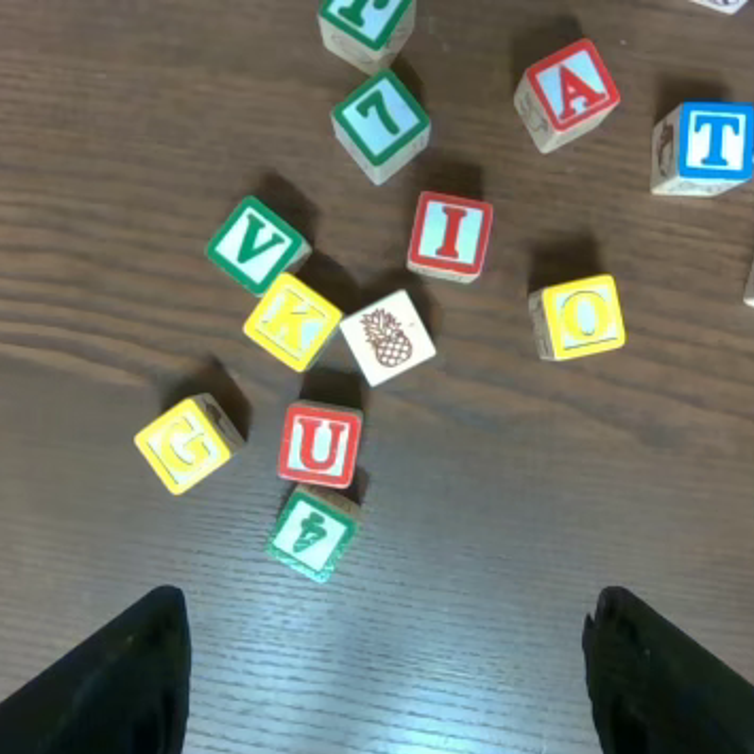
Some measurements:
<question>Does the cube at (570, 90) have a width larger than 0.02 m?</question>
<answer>yes</answer>
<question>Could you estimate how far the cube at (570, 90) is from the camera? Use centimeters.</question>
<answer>roughly 27.3 cm</answer>
